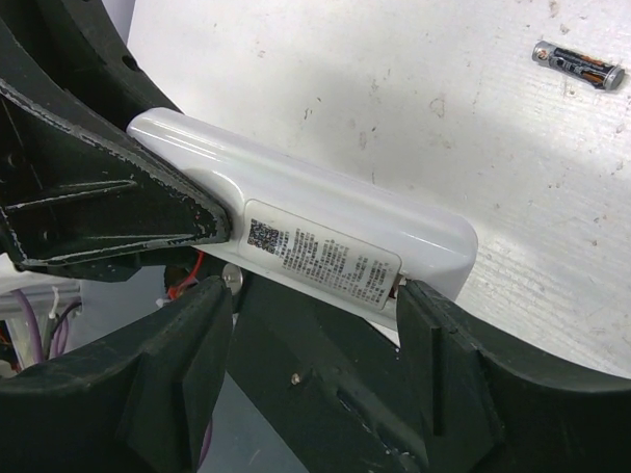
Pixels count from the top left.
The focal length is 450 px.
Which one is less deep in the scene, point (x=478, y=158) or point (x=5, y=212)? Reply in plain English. Closer: point (x=5, y=212)
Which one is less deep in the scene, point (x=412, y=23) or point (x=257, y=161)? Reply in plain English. Closer: point (x=257, y=161)
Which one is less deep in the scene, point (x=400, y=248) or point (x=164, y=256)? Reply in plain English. Closer: point (x=400, y=248)
